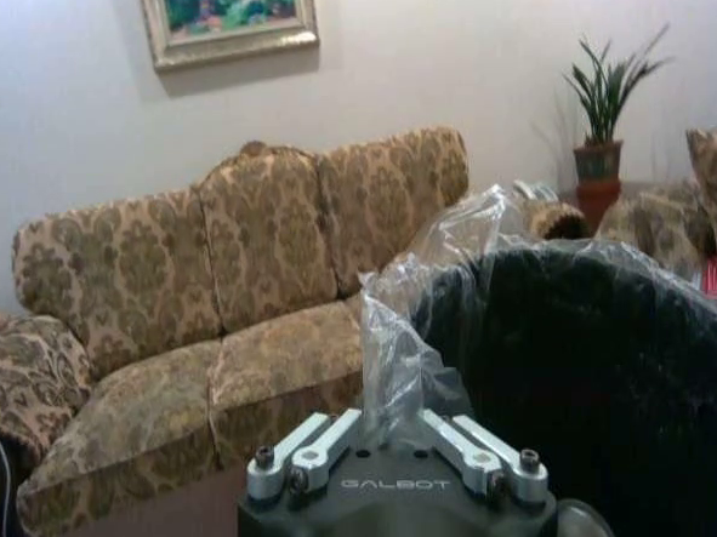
<question>Find a patterned sofa and give the pixel. Answer 'null' if you can't see it.</question>
<answer>(212,308)</answer>
<question>Going by depth from the camera, is the trash bin at (601,381) the nearer one relative to point (138,320)? (yes/no)
Answer 'null' if you can't see it.</question>
<answer>yes</answer>
<question>Could you estimate how far point (314,178) is from the camera, in m?</question>
<answer>about 1.87m</answer>
<question>How far from the camera would you say point (249,119) is, in m?</question>
<answer>about 2.01m</answer>
<question>Give a pixel on a framed painting, and its distance along the optical axis in m. Answer 'null' if you can't see it.</question>
<answer>(227,16), 1.92m</answer>
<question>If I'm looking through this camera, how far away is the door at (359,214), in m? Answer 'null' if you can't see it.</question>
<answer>null</answer>
